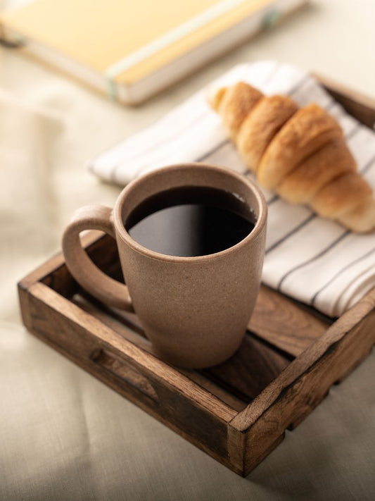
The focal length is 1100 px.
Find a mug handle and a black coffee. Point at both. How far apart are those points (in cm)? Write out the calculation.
Mug handle: at (86, 264), depth ≈ 65.1 cm
Black coffee: at (191, 222), depth ≈ 63.5 cm
Difference in the image plane ≈ 6.7 cm
Depth difference = 65.1 - 63.5 = 1.6 cm
Straight-line distance = √(difference in the image plane² + depth difference²) = √(6.7² + 1.6²) = 6.9 cm
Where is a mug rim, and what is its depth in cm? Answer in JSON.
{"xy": [188, 258], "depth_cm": 57.7}
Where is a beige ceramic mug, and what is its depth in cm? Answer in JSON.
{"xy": [176, 283], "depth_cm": 58.6}
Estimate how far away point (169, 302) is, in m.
0.599
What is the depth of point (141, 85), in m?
0.882
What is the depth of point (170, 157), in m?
0.774
